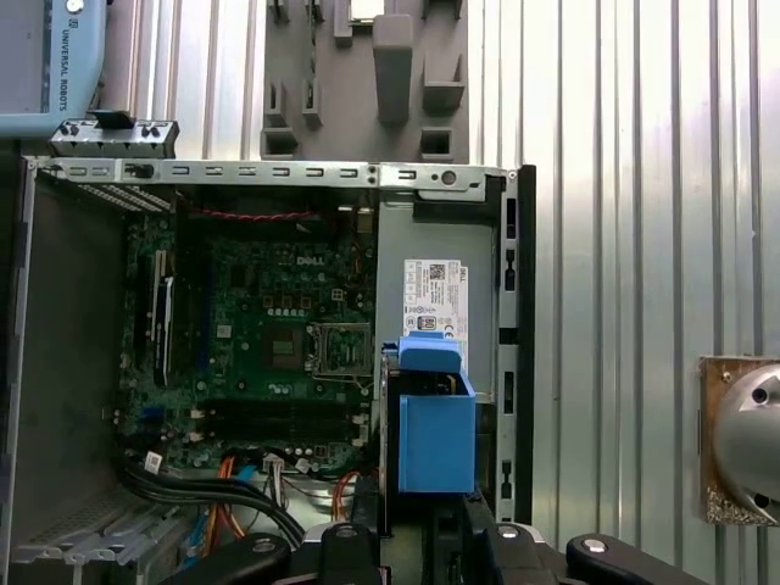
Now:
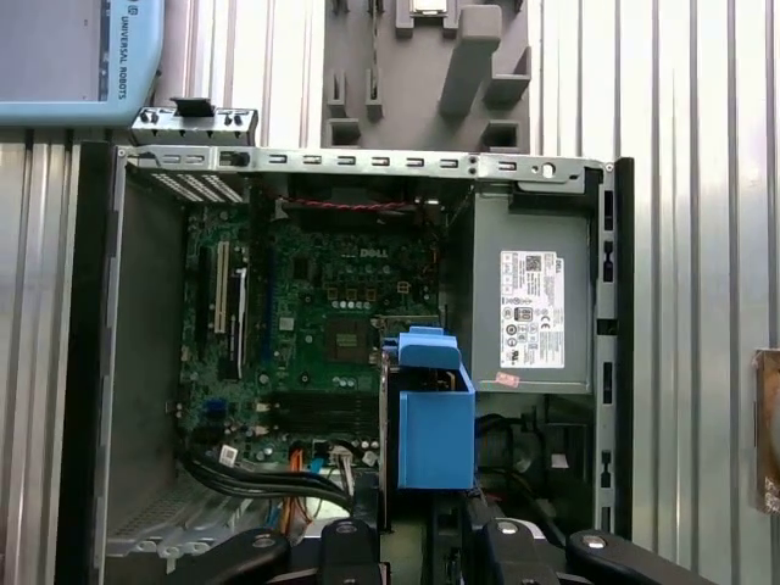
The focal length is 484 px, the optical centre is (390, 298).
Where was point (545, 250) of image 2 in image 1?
[449, 258]
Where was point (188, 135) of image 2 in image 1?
[105, 147]
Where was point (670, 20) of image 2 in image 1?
[613, 24]
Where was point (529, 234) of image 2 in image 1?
[433, 243]
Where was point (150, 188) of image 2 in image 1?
[78, 199]
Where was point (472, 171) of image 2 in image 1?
[371, 180]
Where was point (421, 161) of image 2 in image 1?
[320, 171]
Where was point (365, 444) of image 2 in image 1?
[298, 451]
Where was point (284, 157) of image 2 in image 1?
[187, 169]
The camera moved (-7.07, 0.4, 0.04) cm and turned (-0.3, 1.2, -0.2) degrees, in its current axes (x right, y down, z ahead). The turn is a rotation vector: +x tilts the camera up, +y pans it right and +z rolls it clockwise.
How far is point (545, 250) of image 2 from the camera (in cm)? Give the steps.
Match in image 1: (449, 258)
Lens distortion: small
Without the rotation = (449, 258) rotated by (0.3, -1.2, 0.2) degrees = (439, 256)
Disparity in x = 439 - 545 = -106 px
Pixels from centre = 439 - 390 = 49 px
Depth = (focal length × move right - pixels from centre × move ahead) / disparity = (484 × (-7.07) - 49 × 0.04) / (-106) = (-3421.88 - 1.96) / (-106) = -3423.84 / (-106) = 32.3 cm
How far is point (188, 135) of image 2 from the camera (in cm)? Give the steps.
Match in image 1: (105, 147)
Lens distortion: small
Without the rotation = (105, 147) rotated by (0.3, -1.2, 0.2) degrees = (91, 141)
Disparity in x = 91 - 188 = -97 px
Pixels from centre = 91 - 390 = -299 px
Depth = (focal length × move right - pixels from centre × move ahead) / disparity = (484 × (-7.07) - (-299) × 0.04) / (-97) = (-3421.88 - (-11.96)) / (-97) = -3409.92 / (-97) = 35.2 cm
